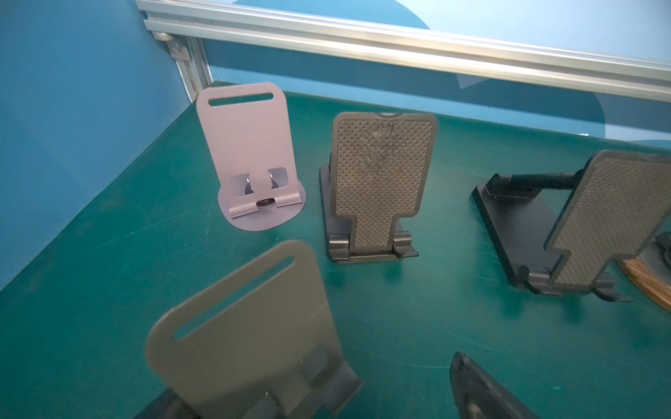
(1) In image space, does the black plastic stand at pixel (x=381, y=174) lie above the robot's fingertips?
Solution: yes
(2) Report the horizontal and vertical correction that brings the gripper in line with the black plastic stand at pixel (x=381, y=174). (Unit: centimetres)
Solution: 3.6 cm right / 5.0 cm up
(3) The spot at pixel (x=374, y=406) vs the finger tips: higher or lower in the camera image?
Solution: lower
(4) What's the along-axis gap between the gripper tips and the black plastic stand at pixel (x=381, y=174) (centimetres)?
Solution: 9.6 cm
